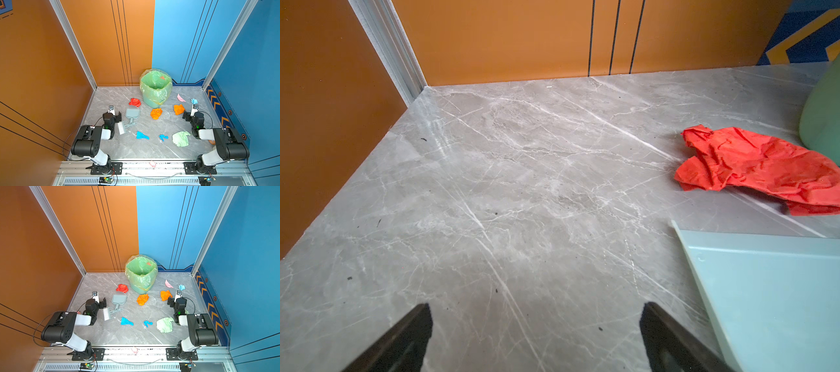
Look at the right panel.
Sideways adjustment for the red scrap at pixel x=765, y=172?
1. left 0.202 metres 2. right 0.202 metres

2. right 0.202 metres

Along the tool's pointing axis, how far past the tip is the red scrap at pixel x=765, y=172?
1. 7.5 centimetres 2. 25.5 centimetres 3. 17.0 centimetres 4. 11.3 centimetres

4. 11.3 centimetres

